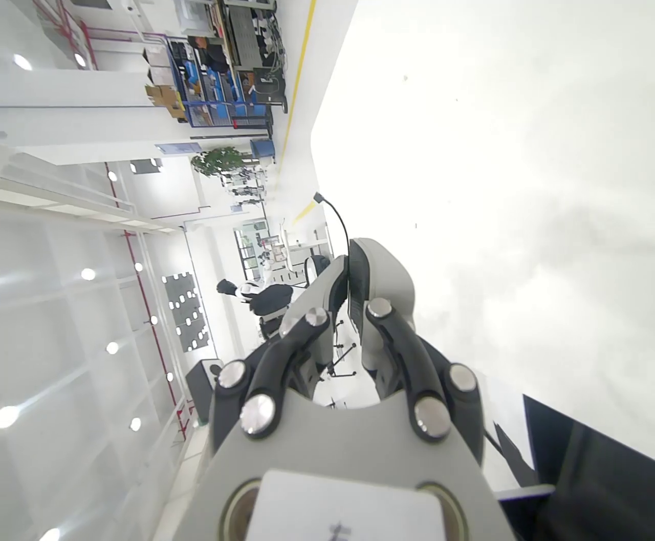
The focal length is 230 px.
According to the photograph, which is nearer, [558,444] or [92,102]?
[558,444]

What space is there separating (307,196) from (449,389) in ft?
12.290

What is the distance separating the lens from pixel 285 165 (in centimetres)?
469.3

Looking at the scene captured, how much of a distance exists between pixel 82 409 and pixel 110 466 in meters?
1.171

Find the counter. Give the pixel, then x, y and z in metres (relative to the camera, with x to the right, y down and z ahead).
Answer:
[486,153], at (0.142, -0.101, 0.232)

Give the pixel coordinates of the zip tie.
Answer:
(342, 220)

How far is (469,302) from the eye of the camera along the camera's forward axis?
291 millimetres

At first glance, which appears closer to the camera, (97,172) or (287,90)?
(287,90)

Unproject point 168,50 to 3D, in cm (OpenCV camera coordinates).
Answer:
(-306.8, -346.6, 389.9)

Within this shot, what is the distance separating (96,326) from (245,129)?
17.007ft

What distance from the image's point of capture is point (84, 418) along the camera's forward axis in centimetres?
393.9

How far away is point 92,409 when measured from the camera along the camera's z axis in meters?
4.125

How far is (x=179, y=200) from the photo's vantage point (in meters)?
6.372

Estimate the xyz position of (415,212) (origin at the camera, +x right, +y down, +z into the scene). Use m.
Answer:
(0.106, -0.062, 0.352)

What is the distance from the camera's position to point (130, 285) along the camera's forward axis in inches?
229.96

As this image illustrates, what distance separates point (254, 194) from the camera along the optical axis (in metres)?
6.501

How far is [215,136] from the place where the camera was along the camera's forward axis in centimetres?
479.9

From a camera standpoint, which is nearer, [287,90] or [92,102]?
[287,90]

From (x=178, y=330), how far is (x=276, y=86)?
21.399ft
